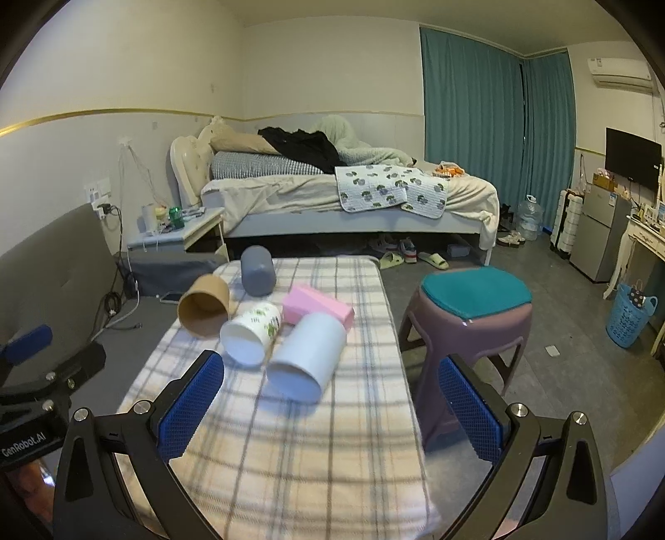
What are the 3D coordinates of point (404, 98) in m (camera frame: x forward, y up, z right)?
(2.305, 2.057, 0.827)

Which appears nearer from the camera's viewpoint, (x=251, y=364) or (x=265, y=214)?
(x=251, y=364)

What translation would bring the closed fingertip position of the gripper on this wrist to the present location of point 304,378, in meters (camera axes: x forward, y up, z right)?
(0.175, -0.089, -0.036)

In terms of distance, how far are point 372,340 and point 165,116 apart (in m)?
1.761

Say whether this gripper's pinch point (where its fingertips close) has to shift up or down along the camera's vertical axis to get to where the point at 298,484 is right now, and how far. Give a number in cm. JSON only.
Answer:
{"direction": "down", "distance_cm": 16.3}

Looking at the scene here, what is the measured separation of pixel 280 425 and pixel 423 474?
6.49 inches

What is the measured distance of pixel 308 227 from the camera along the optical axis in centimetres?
150.3

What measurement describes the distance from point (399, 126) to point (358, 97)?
0.560 meters

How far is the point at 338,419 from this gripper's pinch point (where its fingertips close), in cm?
17.8

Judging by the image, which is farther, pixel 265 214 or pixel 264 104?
pixel 264 104

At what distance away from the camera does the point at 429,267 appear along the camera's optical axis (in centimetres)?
163.2

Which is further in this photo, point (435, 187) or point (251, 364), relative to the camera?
point (435, 187)

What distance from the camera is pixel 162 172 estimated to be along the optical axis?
4.020 ft

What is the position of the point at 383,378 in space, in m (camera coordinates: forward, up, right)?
(0.308, -0.128, 0.067)

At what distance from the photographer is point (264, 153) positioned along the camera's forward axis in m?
1.569

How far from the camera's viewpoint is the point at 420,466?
19.7 cm

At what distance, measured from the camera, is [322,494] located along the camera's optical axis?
0.586 feet

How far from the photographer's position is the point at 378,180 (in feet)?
4.659

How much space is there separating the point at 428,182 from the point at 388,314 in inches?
49.77

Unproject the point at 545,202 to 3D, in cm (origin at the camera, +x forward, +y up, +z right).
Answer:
(232.3, 98.6, 274.7)

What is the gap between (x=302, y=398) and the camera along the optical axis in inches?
11.11

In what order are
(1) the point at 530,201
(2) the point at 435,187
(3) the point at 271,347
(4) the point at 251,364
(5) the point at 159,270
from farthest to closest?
(1) the point at 530,201 > (2) the point at 435,187 > (5) the point at 159,270 > (3) the point at 271,347 > (4) the point at 251,364

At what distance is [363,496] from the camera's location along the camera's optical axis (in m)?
0.175

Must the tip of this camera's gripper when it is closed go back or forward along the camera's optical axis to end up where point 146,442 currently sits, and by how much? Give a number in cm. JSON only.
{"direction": "back", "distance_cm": 8.4}

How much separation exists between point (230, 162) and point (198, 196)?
32.2 cm

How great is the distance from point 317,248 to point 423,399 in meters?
1.328

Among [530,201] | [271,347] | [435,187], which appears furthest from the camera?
[530,201]
